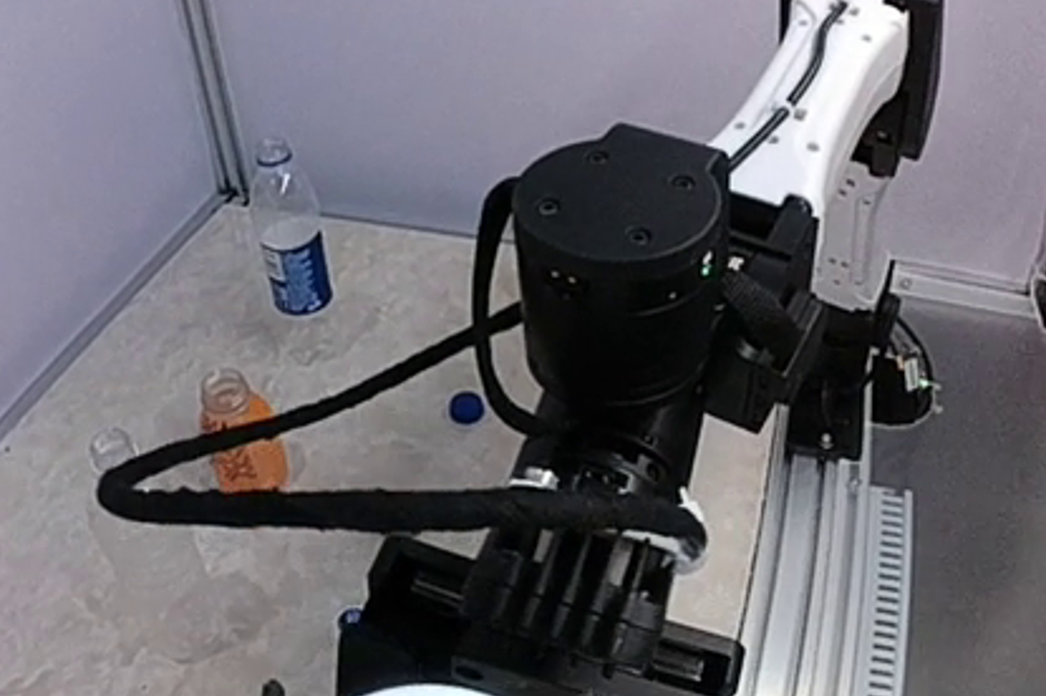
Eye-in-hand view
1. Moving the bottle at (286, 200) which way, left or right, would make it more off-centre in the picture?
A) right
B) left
B) left
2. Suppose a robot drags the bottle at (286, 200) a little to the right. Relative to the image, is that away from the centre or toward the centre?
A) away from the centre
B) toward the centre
B) toward the centre
